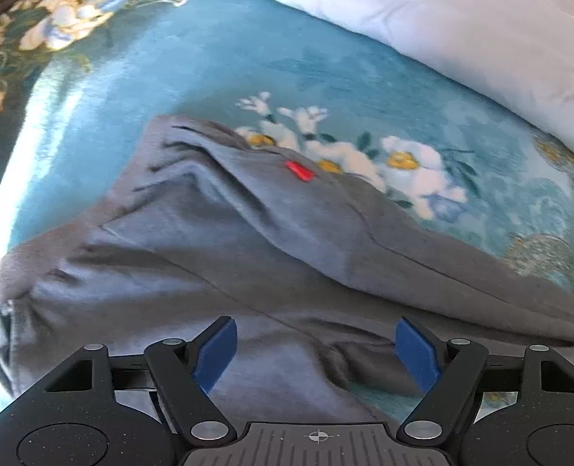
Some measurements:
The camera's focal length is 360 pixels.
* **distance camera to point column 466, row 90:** 361 millimeters
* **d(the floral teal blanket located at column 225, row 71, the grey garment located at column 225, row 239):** 205 millimeters
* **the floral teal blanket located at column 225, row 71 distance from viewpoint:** 352 millimeters
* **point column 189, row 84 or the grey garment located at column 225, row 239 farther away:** point column 189, row 84
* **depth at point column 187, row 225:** 249 millimeters
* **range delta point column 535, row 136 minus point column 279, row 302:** 108 millimeters
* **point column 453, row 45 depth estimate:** 335 millimeters
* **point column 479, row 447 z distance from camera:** 49 millimeters
